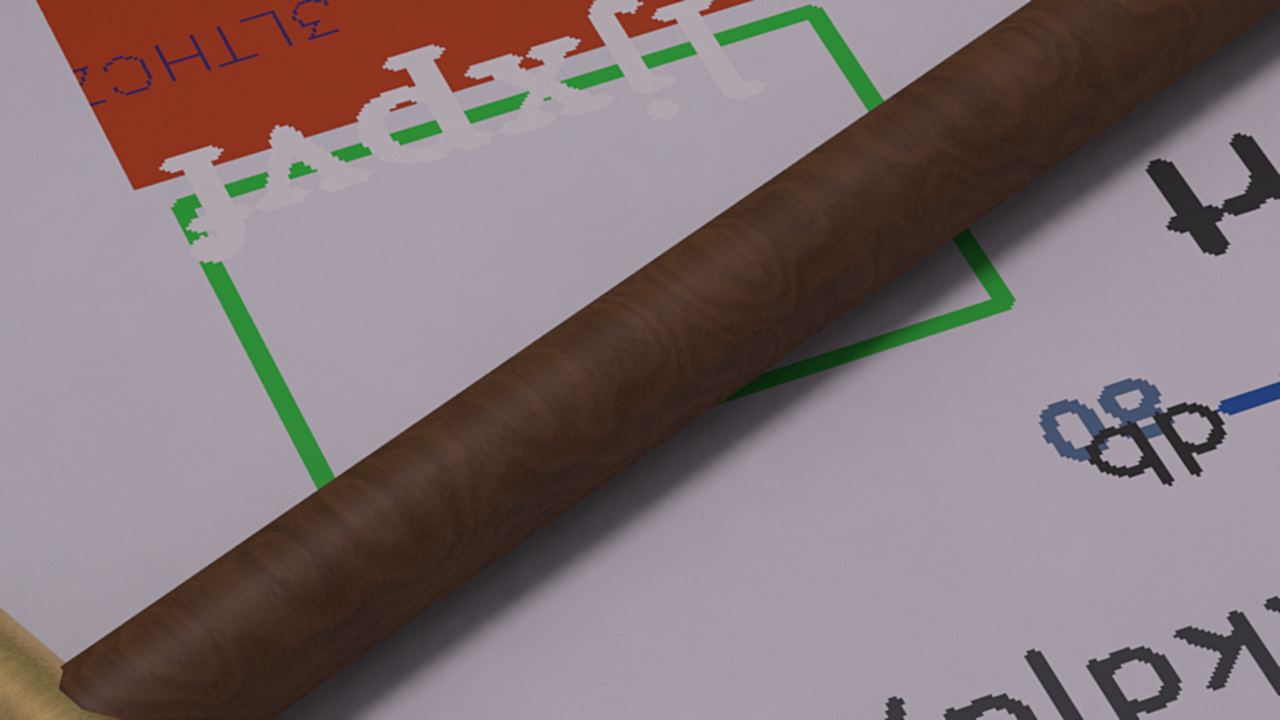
Say the depth of the spot at (1180, 535).

Around 88.2 centimeters

The spot at (377, 595): less than 210 centimeters from camera? Write 1 for yes and 0 for no.

1

Distance, the spot at (861, 370) to the spot at (467, 82)?

Around 9.5 centimeters

